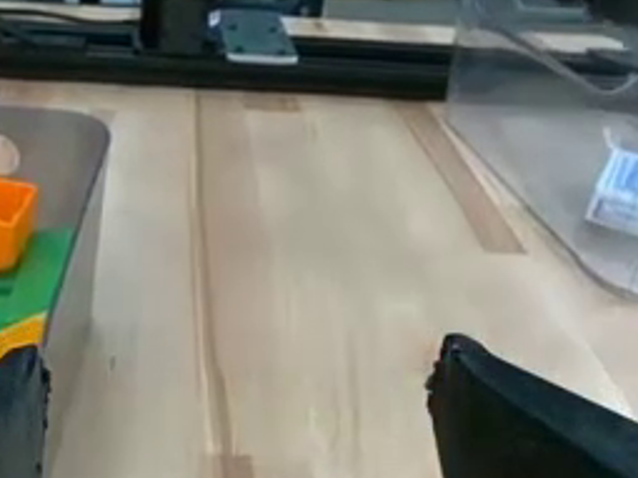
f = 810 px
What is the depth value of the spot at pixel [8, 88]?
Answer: 53.1cm
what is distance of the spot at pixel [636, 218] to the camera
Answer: 41.6cm
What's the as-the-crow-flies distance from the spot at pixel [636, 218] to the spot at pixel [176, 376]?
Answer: 23.4cm
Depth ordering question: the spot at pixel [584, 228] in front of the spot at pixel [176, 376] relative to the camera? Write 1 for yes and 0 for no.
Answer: 0
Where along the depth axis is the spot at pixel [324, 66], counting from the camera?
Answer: 59.4cm
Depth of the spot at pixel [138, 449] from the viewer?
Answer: 28.3cm
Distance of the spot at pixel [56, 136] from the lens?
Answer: 32.2cm
